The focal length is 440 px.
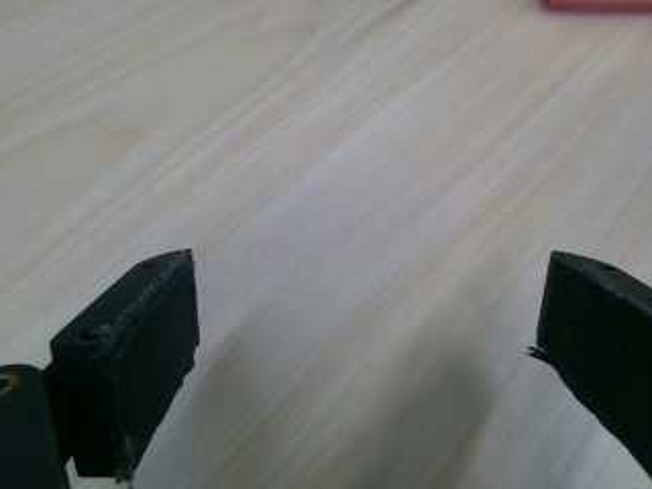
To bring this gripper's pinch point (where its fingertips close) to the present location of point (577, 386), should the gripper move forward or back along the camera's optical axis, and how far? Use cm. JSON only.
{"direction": "back", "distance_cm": 3.1}

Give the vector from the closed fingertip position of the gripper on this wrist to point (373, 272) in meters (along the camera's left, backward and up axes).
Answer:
(-0.004, -0.019, -0.001)

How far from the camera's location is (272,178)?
0.478 ft

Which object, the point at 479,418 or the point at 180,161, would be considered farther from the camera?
the point at 180,161

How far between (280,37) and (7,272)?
127 millimetres

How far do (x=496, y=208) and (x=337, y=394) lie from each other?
7.8 cm

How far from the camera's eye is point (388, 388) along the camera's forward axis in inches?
4.63

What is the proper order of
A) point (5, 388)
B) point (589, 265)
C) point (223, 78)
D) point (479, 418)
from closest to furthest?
point (5, 388)
point (589, 265)
point (479, 418)
point (223, 78)

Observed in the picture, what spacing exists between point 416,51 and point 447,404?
13.3cm

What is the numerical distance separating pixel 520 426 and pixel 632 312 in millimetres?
57

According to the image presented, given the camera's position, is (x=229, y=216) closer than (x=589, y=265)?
No

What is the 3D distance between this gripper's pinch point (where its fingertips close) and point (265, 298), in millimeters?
32

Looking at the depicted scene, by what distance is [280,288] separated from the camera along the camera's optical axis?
5.08 inches

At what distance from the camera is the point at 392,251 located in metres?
0.135

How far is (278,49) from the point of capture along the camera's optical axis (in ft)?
0.568

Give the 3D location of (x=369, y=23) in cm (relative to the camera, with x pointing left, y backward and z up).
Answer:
(-1.8, -18.2, 9.1)

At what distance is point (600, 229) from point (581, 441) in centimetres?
6.7

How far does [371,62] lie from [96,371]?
0.150 metres

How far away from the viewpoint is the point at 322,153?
0.496 feet

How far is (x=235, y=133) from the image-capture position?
0.154 metres

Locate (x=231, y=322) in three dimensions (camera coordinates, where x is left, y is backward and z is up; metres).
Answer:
(0.026, -0.124, -0.022)

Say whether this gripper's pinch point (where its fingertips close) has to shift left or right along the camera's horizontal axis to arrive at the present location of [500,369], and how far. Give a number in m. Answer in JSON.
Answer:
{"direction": "right", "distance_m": 0.037}

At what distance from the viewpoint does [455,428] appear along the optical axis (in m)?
0.114

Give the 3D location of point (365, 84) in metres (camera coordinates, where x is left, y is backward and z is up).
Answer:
(-0.015, -0.166, 0.060)

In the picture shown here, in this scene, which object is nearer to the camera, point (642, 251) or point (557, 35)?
point (642, 251)

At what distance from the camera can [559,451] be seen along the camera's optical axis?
112 mm

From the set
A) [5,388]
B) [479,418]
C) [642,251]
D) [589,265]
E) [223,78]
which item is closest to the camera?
[5,388]
